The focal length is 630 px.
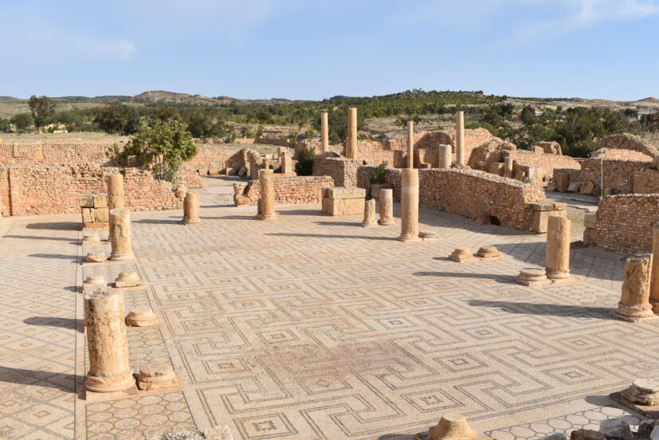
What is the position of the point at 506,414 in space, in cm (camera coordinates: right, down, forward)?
(158, 174, 560)

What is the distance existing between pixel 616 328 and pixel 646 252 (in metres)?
4.58

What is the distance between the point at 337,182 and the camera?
22.0 metres

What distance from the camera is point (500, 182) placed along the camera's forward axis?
16.1 meters

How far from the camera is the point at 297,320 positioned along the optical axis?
27.5ft

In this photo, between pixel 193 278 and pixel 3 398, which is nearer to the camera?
pixel 3 398

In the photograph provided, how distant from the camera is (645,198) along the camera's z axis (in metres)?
11.9

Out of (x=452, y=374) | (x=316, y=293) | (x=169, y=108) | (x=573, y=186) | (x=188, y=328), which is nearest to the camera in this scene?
(x=452, y=374)

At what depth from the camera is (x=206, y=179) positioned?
28942mm

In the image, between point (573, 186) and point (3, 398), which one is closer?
point (3, 398)

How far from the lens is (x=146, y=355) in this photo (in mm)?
7155

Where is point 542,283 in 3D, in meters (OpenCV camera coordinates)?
(3.43, 1.02, 10.15)

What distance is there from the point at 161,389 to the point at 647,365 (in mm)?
5098

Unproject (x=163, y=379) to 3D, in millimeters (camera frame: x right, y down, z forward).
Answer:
(-1636, 1570, 6264)

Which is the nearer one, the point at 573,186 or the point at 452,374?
the point at 452,374

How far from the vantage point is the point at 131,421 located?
5545mm

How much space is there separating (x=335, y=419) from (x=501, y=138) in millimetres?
35644

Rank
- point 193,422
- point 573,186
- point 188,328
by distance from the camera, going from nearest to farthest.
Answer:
point 193,422 → point 188,328 → point 573,186

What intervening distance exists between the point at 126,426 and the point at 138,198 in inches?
577

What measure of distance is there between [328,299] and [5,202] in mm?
12924

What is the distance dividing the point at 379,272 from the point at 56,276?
221 inches

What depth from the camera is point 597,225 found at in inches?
513

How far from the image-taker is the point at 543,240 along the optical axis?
1418cm
